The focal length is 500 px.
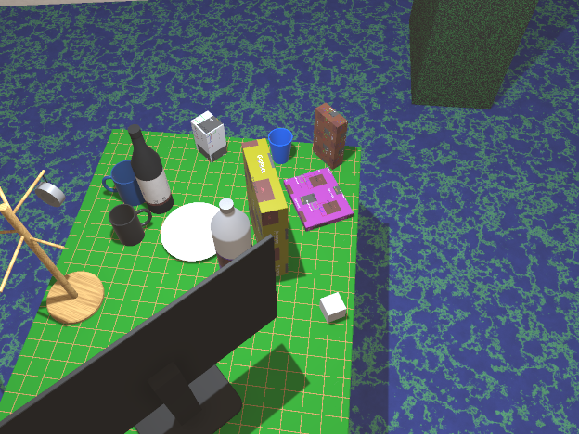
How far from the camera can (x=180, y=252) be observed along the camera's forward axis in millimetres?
1327

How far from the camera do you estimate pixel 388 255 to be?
7.581ft

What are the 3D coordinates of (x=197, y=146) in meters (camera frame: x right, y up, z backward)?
(-0.283, 0.217, -1.532)

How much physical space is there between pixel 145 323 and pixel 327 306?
1.816ft

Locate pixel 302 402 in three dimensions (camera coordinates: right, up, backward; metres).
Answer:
(0.028, -0.415, -1.121)

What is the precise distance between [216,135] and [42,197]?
0.57 meters

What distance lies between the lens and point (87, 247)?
1350 mm

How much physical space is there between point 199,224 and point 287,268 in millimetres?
287

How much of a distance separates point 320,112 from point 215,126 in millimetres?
301

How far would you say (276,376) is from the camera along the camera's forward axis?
1.15 m

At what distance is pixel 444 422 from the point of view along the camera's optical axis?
1.90 metres

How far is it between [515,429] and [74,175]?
7.552 ft

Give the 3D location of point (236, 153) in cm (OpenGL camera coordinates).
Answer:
(-16.4, 19.5, -154.2)

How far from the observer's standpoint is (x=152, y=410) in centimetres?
98.1

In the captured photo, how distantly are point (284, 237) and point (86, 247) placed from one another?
1.896 feet

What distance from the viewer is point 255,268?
2.849ft

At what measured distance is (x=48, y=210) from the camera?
8.038 feet

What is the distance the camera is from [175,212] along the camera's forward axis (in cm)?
139.7
